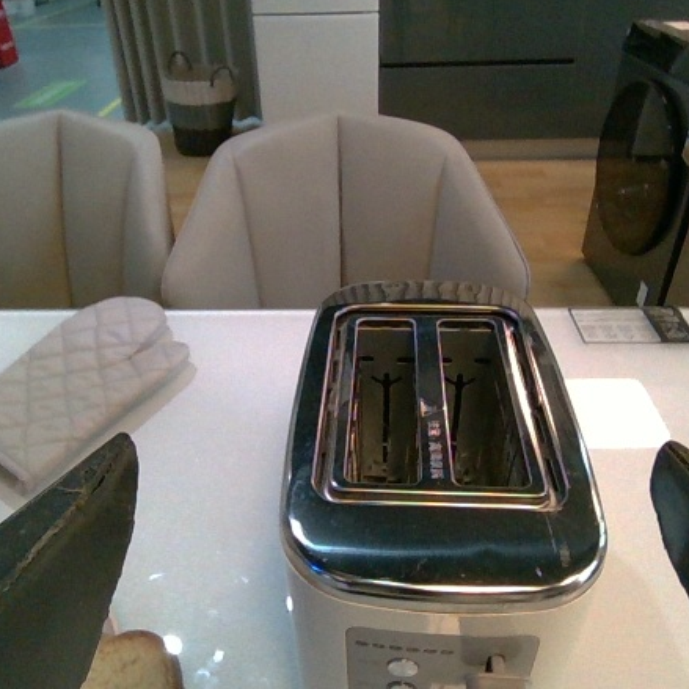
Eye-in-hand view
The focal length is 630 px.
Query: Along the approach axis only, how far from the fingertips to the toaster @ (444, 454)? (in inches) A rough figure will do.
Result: approximately 6 inches
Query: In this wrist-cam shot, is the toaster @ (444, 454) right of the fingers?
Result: yep
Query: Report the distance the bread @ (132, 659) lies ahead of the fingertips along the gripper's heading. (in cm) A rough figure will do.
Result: approximately 14 centimetres
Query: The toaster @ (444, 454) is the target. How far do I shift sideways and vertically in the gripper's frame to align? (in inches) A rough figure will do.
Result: right: 2 inches; down: 6 inches
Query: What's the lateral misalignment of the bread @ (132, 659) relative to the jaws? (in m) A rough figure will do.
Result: left: 0.13 metres
